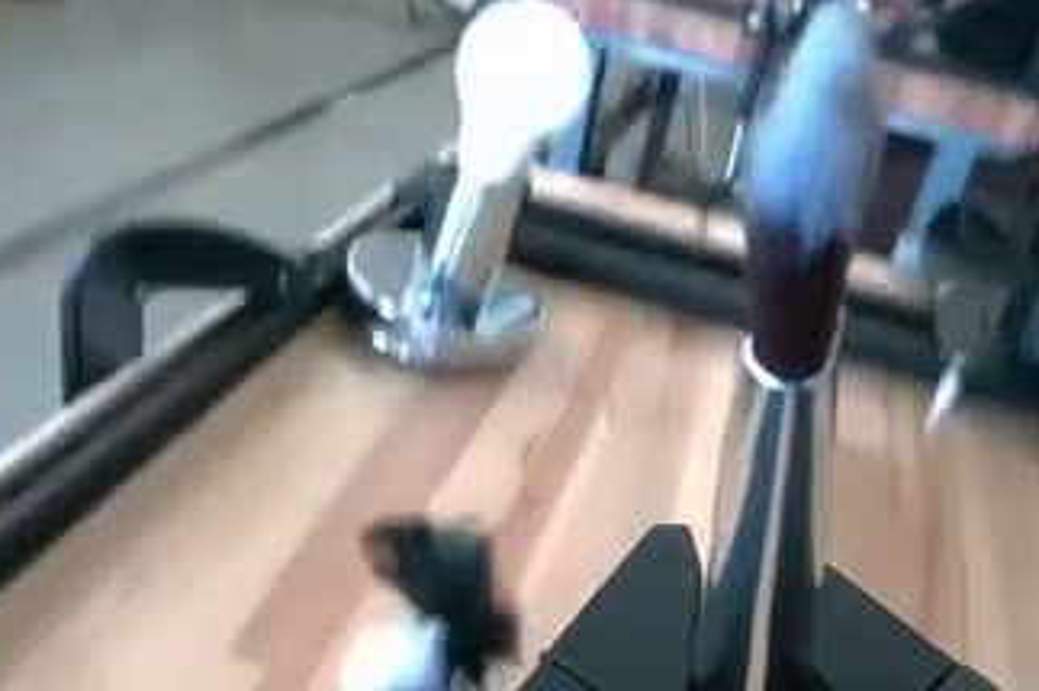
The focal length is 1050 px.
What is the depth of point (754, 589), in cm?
7.1
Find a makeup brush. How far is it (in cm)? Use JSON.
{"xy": [419, 663], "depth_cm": 15.3}
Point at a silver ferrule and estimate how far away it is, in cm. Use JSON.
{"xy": [477, 229], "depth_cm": 46.9}
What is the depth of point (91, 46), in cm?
343.2
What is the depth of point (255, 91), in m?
3.395
